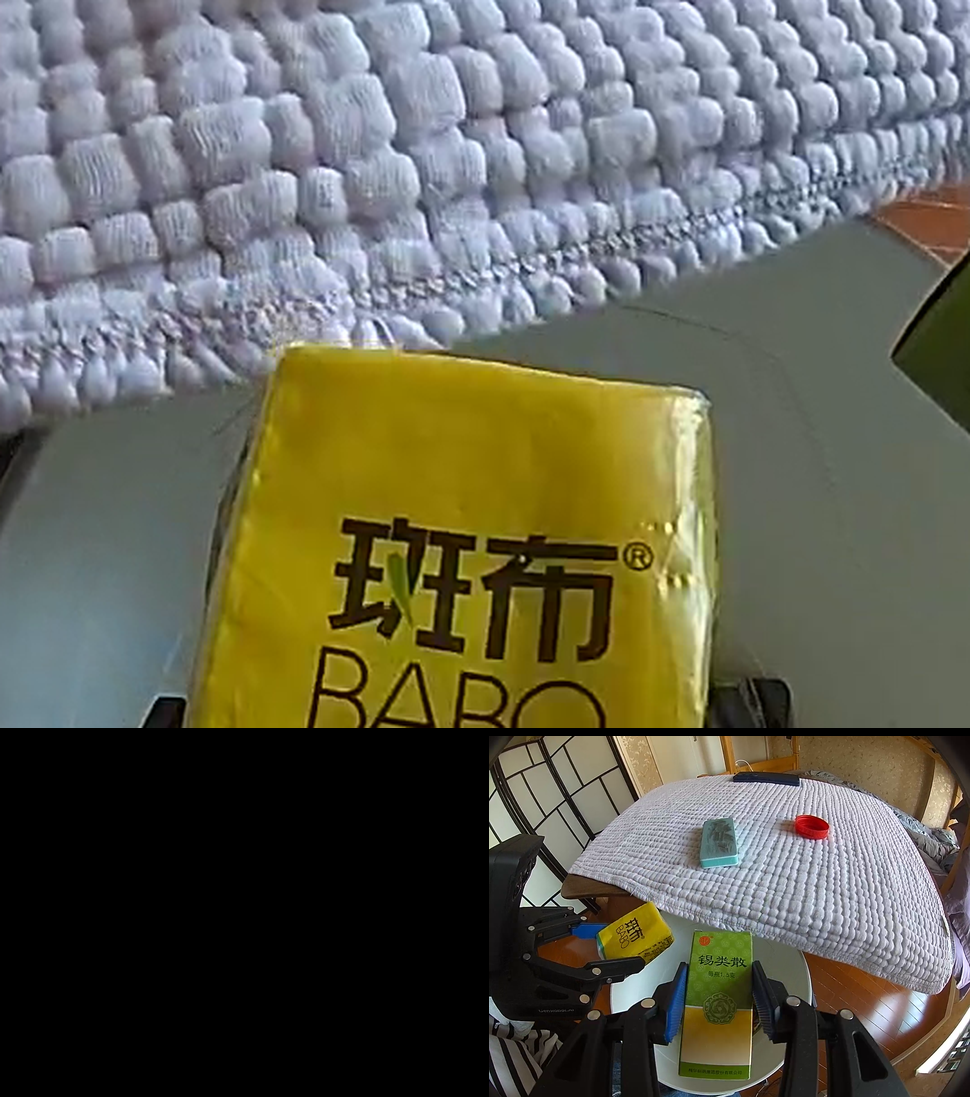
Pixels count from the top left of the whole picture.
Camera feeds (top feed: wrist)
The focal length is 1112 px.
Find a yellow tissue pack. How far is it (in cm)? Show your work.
Position in the image: (450, 678)
Opposite edges: (192, 685), (705, 716)
Size in pixels = sqrt((705 - 192)^2 + (716 - 685)^2) = 514 px
Actual size: about 5.0 cm
Distance from the camera = focal length * actual size / size in pixels = 1112 * 5.0 / 514 = 10.8 cm
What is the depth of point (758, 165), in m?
0.164
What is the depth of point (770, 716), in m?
0.362
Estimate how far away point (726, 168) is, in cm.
16.2
